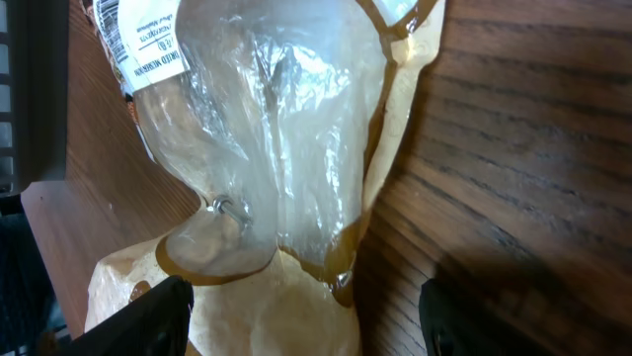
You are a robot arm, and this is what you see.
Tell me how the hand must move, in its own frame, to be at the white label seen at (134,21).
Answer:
Left by 0.059 m, up by 0.074 m and forward by 0.045 m.
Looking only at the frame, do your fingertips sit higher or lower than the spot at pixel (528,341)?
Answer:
Higher.
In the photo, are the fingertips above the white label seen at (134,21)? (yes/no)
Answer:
No.
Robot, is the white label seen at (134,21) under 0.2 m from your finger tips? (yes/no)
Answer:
Yes.
